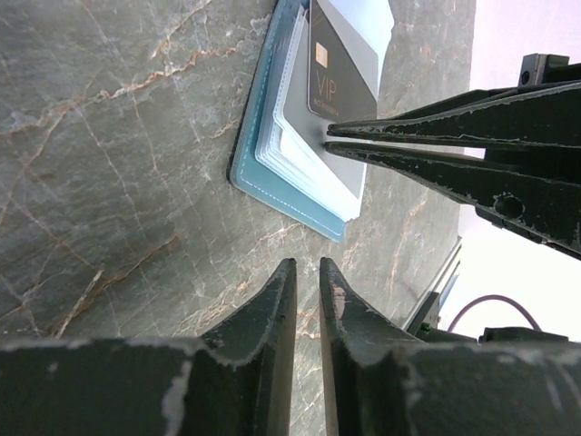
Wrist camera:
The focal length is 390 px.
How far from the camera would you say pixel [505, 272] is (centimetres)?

65.3 centimetres

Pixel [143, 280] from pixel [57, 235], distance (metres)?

0.031 metres

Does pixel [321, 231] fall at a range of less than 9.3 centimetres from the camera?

no

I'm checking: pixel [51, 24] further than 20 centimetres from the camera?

no

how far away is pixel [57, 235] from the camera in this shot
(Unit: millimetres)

102 millimetres

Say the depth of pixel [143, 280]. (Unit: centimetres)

12.5 centimetres

